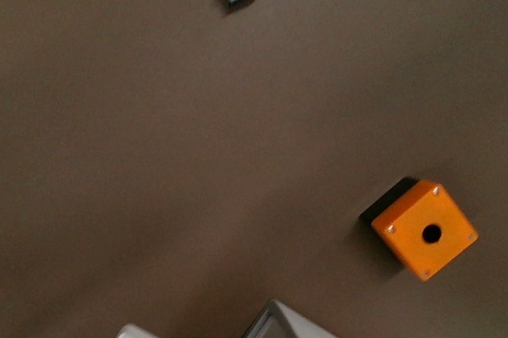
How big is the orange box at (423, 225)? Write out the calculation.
Real size ~ 8.5 cm
Edge pixels: (399, 198), (452, 259)
Size in pixels = sqrt((452 - 399)**2 + (259 - 198)**2) = 81 px
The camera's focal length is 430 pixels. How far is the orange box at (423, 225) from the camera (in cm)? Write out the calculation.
Distance = focal length * real size / size in pixels = 430 * 8.5 / 81 = 45.1 cm
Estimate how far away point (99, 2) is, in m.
0.414
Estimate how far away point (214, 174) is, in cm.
46.5
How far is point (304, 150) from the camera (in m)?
0.466
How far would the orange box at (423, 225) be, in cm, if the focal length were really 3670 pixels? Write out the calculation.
Distance = focal length * real size / size in pixels = 3670 * 8.5 / 81 = 385.1 cm
